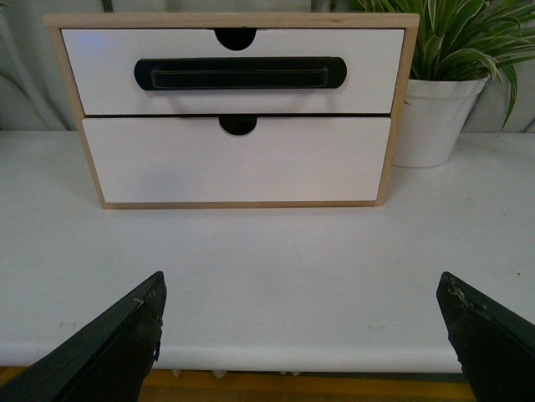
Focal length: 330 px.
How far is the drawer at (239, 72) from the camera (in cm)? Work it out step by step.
True span: about 31.6 cm
Edge pixels: (73, 72), (397, 72)
Span in pixels = 397 - 73 = 324 px
Distance from the camera = focal length * true span / span in pixels = 330 * 31.6 / 324 = 32.2 cm
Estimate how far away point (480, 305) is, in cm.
8.2
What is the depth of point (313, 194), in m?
0.393
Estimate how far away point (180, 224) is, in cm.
38.3
